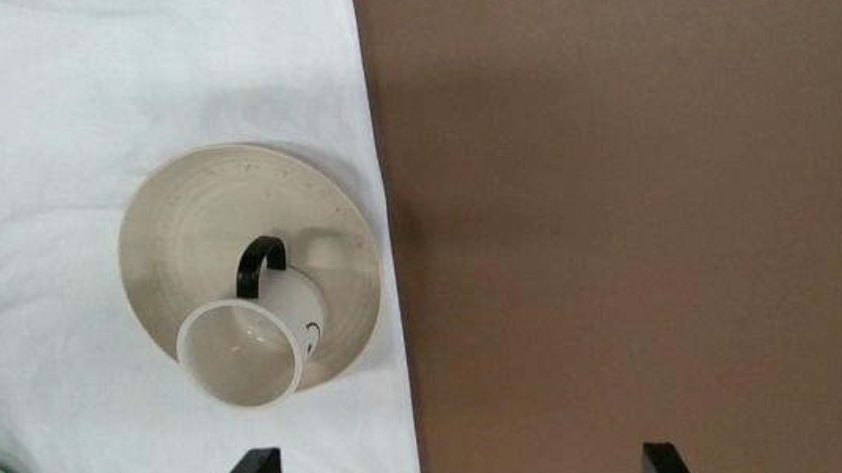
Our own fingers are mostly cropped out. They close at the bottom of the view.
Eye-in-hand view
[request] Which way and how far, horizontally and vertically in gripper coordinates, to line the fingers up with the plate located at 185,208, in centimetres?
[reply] left by 25.7 centimetres and up by 4.0 centimetres
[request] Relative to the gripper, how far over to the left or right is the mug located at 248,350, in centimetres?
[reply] left by 21.5 centimetres
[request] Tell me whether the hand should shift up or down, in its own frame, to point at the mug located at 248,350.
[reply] down
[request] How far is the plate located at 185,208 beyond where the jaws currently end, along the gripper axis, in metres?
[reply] 0.362 metres
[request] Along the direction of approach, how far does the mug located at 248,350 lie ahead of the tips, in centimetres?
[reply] 37.8 centimetres
